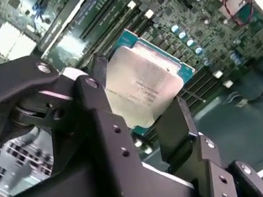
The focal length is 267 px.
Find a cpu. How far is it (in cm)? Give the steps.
Position in the image: (145, 81)
Edge pixels: (107, 64), (170, 103)
Size in pixels = sqrt((170 - 107)**2 + (103 - 64)**2) = 74 px
Physical size ~ 4.3 cm
Distance = focal length * physical size / size in pixels = 267 * 4.3 / 74 = 15.5 cm
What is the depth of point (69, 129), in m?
0.112
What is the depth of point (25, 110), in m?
0.104
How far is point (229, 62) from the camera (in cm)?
33.4
